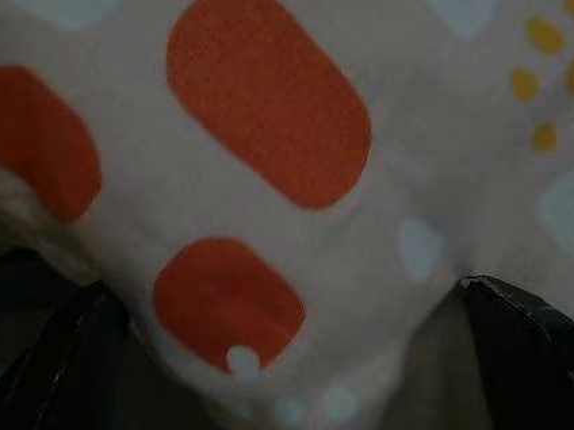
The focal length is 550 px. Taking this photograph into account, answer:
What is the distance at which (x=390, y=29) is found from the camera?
9.7 centimetres

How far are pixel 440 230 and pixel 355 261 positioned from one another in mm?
19

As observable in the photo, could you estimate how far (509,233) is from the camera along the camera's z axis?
115 mm

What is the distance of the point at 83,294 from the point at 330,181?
4.7 cm

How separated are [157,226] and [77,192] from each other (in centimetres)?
1.3

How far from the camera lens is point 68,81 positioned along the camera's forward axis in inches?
2.93

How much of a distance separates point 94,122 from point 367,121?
0.153 feet

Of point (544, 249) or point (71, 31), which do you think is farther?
point (544, 249)

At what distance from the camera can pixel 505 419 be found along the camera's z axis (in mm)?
95

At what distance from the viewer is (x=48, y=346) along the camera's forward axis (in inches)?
3.06

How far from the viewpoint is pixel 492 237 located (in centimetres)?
11.3

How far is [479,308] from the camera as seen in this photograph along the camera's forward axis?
10.5 centimetres

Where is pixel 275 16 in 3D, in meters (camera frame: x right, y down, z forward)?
(-0.002, -0.031, 0.086)

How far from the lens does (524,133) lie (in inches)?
4.45

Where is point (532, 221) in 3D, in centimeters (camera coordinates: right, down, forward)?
(5.1, 0.1, 11.6)

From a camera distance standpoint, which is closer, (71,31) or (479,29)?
(71,31)

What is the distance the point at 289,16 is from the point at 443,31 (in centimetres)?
3.2

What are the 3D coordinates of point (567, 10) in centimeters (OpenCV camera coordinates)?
(5.7, -4.2, 11.7)

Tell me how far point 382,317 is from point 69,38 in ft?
0.23

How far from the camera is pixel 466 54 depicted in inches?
4.11
